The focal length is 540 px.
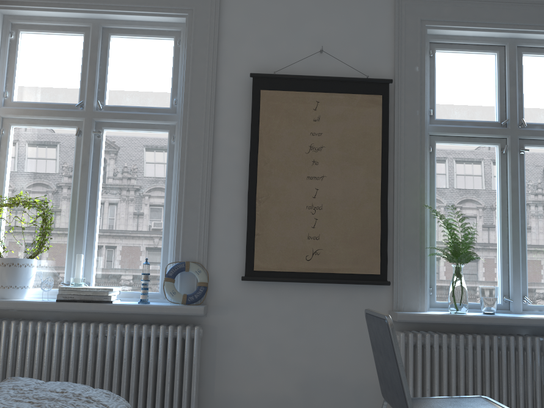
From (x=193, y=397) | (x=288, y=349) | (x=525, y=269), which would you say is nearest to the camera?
(x=193, y=397)

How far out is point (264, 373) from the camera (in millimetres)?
2826

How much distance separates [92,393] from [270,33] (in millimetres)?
2245

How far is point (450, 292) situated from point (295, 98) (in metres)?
1.33

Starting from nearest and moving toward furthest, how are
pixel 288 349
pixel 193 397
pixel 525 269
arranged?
pixel 193 397
pixel 288 349
pixel 525 269

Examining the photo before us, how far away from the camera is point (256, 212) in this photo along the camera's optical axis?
289 cm

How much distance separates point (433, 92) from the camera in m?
3.15

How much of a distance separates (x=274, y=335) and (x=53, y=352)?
1.11 m

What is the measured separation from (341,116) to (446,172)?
0.70 metres

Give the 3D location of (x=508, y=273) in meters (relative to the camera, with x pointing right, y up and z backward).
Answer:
(1.33, -0.39, -3.02)

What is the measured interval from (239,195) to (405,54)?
1.23 metres

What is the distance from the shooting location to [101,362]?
2683mm

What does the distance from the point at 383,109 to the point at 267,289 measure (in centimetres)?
118

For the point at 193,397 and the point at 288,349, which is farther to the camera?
the point at 288,349

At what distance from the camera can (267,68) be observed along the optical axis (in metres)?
3.05

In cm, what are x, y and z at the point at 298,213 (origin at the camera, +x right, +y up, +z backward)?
(14, -5, -290)

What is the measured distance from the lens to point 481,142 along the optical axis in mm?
3120

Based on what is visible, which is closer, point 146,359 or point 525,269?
point 146,359

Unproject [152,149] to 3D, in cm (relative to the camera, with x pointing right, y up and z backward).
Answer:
(-68, 31, -310)

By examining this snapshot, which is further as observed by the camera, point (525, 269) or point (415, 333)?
point (525, 269)

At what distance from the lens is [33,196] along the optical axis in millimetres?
3047

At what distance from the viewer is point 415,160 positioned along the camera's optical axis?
9.76ft

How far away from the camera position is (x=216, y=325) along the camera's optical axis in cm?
285
